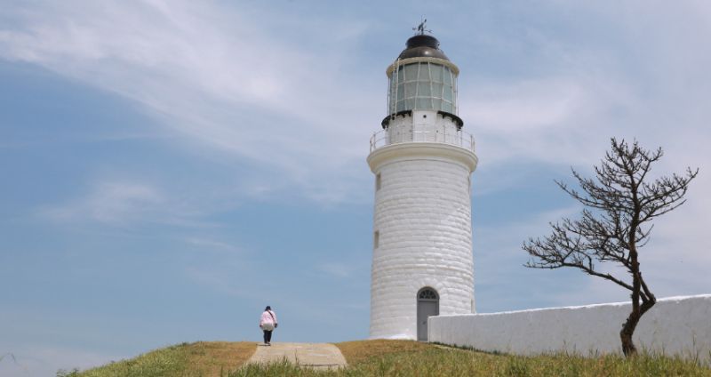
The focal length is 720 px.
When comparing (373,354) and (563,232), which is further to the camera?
(373,354)

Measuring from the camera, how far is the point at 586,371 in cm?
1019

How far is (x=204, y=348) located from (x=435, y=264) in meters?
9.12

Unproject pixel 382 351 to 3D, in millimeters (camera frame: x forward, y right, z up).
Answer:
(18984, 714, -4295)

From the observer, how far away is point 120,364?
55.8 feet

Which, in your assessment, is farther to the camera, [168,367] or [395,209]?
[395,209]

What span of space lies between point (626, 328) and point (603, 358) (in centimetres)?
290

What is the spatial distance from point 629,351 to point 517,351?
536 cm

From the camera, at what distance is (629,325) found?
14.1m

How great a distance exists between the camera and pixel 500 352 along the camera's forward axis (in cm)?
1956

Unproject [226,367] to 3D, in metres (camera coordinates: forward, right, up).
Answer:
(15.52, -2.79, -3.86)

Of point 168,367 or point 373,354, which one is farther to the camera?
point 373,354

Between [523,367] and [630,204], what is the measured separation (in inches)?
206

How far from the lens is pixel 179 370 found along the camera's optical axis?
49.2ft

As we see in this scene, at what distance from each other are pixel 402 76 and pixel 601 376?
19514 millimetres

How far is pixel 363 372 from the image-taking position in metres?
10.9

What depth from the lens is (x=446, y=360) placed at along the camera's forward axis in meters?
12.8

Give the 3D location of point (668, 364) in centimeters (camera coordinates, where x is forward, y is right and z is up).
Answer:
(1060, 461, -258)

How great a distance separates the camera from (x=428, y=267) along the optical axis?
2486 centimetres

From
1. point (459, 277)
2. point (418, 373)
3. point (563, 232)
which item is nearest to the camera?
point (418, 373)

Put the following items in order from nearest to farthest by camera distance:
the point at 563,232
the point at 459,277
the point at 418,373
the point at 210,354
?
the point at 418,373 → the point at 563,232 → the point at 210,354 → the point at 459,277

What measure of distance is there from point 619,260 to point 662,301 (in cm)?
130

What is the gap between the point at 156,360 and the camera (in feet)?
53.6
